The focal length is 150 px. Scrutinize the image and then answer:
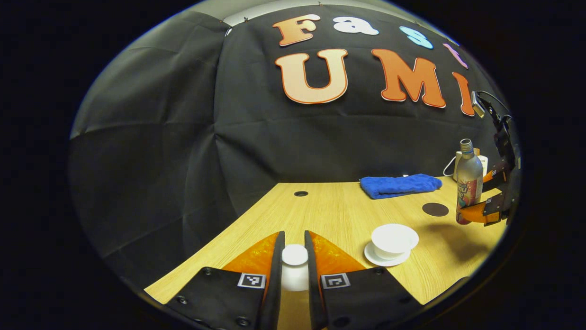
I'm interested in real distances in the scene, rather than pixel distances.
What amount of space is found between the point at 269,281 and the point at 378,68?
78.6 centimetres

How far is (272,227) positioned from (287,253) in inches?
10.99

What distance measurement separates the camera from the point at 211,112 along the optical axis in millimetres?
590

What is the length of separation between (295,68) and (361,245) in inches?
29.58

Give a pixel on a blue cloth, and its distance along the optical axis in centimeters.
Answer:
[399, 185], 44.7 centimeters

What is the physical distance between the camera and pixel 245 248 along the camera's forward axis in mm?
255

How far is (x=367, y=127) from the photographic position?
563mm

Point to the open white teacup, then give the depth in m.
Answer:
(394,240), 0.178 m

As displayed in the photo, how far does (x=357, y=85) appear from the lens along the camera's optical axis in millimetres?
514

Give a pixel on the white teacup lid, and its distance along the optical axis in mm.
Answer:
(294, 255), 95 mm

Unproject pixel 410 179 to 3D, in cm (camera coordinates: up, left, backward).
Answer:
(-6.4, -47.7, -47.7)

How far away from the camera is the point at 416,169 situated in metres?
0.548

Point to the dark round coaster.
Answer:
(435, 209)

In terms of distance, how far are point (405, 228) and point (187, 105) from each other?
0.763 metres

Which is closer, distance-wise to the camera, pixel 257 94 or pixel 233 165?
pixel 257 94

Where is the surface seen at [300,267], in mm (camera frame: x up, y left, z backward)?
(-82, -5, -84)

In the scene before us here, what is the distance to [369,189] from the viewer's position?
1.616ft

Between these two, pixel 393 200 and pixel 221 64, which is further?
pixel 221 64

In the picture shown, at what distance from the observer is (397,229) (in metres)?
0.198

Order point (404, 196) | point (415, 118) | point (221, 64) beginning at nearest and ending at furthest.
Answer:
1. point (404, 196)
2. point (415, 118)
3. point (221, 64)

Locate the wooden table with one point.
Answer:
(338, 214)

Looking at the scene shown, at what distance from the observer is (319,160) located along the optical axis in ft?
2.132
